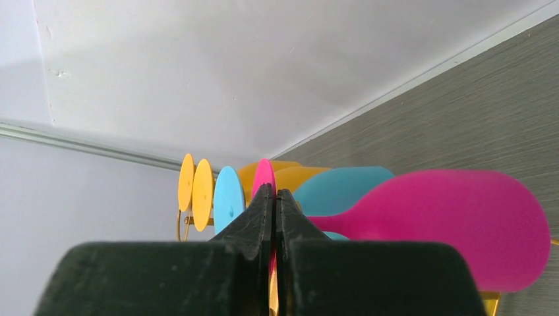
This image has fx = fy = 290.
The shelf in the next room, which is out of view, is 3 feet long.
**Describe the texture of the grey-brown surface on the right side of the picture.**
Fine, wood-grain-like streaks

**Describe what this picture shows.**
A tilted view from behind a dark gripper shows a row of colourful, stemmed-glass-like objects held in a gold-coloured wire rack, with pale walls behind them.

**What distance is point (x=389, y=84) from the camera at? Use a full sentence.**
Along the camera's viewing axis, point (x=389, y=84) is 562 mm out.

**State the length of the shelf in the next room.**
3 feet

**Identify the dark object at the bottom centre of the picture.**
It is the gripper, with two black fingers.

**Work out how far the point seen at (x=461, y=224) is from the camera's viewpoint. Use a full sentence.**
The depth of the point seen at (x=461, y=224) is 158 mm.

